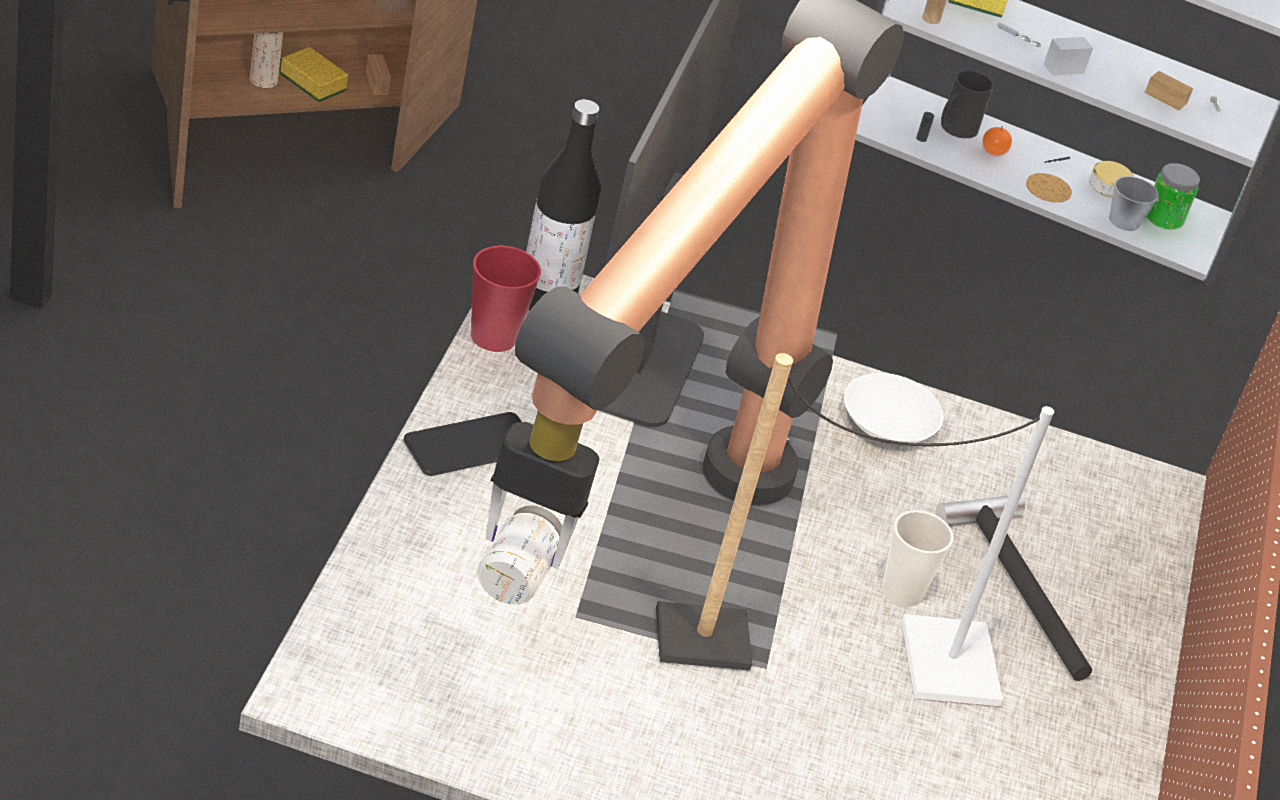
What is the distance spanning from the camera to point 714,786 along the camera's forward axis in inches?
104.02

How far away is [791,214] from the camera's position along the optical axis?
270.8 cm

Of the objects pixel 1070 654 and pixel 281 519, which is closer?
pixel 1070 654

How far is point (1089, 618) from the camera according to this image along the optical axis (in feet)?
9.68

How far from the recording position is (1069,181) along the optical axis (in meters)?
5.00

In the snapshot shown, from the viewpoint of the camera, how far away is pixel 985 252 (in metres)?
4.78

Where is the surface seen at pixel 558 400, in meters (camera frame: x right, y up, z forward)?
(-0.079, 0.000, 2.416)

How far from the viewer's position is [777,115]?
248.7 cm

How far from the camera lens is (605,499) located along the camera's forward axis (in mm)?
2950

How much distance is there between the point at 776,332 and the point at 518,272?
423 millimetres

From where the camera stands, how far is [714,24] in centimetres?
292.0

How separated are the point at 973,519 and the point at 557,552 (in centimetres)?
68.1

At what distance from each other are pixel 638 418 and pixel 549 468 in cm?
59.1

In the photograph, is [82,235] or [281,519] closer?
[281,519]

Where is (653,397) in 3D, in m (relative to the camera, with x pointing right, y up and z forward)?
(0.017, 0.003, 3.092)

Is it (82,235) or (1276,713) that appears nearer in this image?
(1276,713)

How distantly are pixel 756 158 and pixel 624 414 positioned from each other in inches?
25.78
